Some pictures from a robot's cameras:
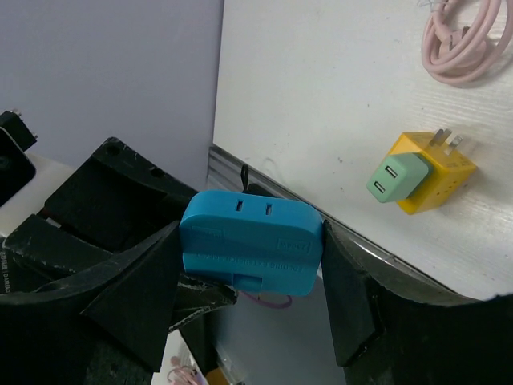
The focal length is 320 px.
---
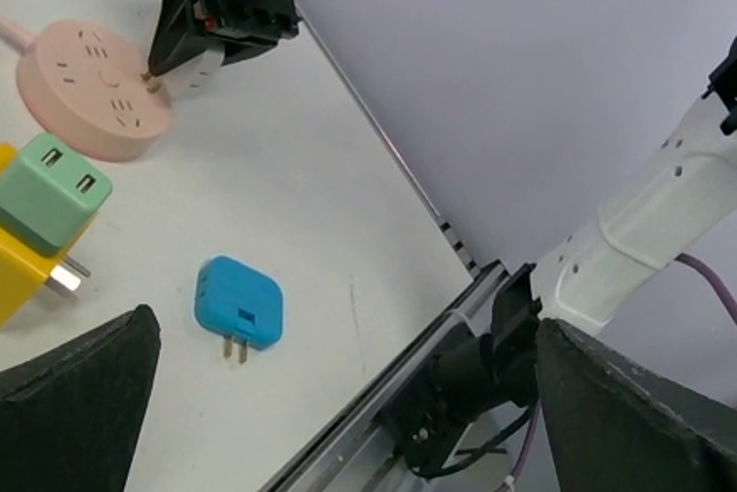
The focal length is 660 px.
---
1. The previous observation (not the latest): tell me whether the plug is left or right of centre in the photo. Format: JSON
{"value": "right"}
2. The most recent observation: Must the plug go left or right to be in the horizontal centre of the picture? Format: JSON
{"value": "right"}
